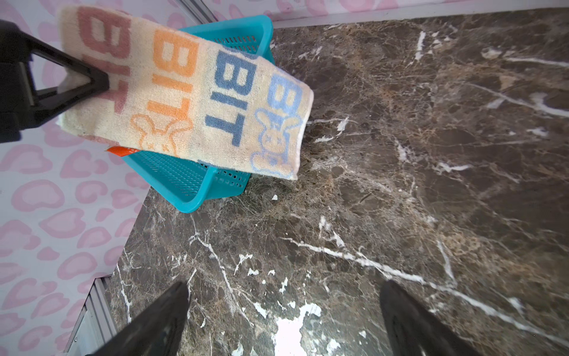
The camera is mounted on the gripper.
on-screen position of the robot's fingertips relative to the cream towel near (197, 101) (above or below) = below
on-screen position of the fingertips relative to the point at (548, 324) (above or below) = above
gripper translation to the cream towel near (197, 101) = 9.1 centimetres to the left, 6.0 centimetres up, 16.8 centimetres forward
